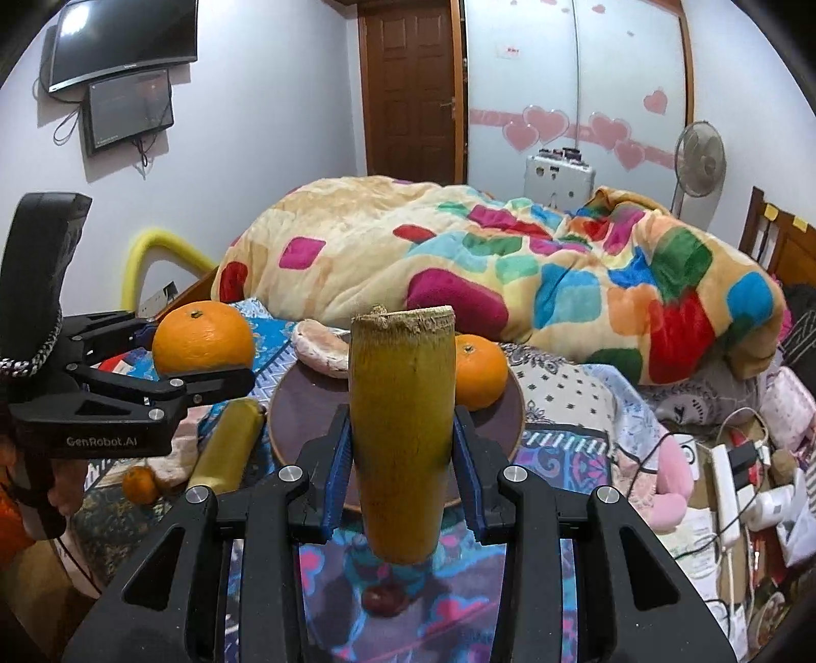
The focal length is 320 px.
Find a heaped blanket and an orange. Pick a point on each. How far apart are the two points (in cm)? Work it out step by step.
Heaped blanket: pixel (618, 284), depth ≈ 45.7 cm
Orange: pixel (480, 360), depth ≈ 21.8 cm
Gap across the image ≈ 35.2 cm
Depth gap = 45.7 − 21.8 = 23.9 cm
Distance = √(gap across the image² + depth gap²) = √(35.2² + 23.9²) = 42.5 cm
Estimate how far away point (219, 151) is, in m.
1.162
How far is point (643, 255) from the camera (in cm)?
50.1
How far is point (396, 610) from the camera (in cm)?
12.2
